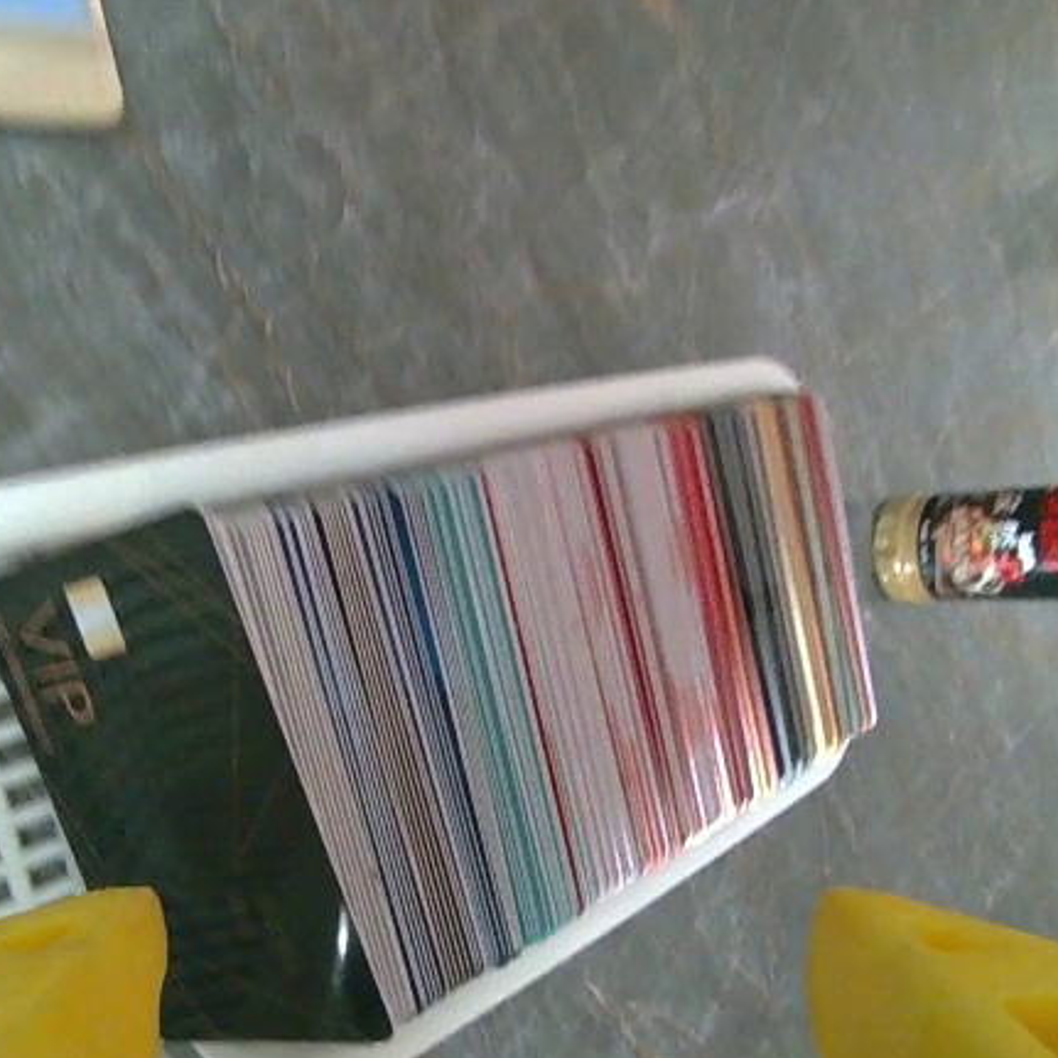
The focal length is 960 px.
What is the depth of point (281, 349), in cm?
19.8
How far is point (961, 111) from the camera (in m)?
0.378
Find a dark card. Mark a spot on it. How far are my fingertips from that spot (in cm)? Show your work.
Where the fingertips would meet: at (492, 934), depth ≈ 9.3 cm
Dark card: at (138, 691), depth ≈ 14.5 cm
Forward = object depth - fingertip depth = 14.5 - 9.3 = 5.2 cm
Right of the fingertips ≈ -5.3 cm
Down from the fingertips ≈ -1.7 cm
Total distance = √(forward² + right² + down²) = √(5.2² + (-5.3)² + (-1.7)²) = 7.6 cm
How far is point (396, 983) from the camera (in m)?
0.148
